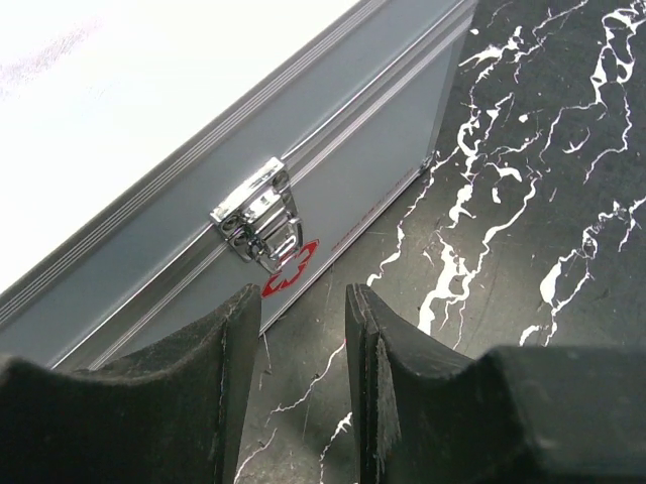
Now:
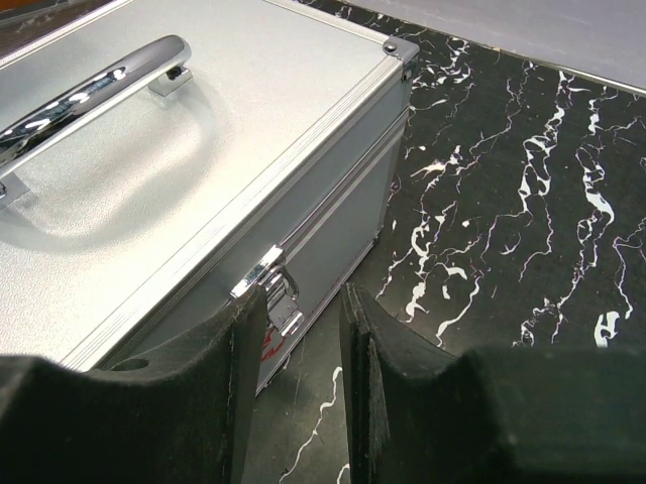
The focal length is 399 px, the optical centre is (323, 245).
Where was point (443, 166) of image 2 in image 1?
[499, 52]
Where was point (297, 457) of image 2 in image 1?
[328, 363]
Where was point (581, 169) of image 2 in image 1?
out of view
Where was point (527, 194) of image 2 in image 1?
[602, 81]
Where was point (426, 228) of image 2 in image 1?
[475, 124]
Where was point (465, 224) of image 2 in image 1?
[523, 119]
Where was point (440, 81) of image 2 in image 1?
out of view
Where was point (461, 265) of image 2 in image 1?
[516, 166]
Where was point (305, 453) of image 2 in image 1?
[337, 359]
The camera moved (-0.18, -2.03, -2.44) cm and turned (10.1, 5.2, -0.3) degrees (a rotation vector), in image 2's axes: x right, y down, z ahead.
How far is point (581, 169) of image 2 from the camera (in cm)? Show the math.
In image 1: out of view, so can't triangulate
Depth ≈ 35.8 cm
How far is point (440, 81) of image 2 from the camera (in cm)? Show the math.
In image 1: out of view, so can't triangulate
Depth ≈ 42.7 cm
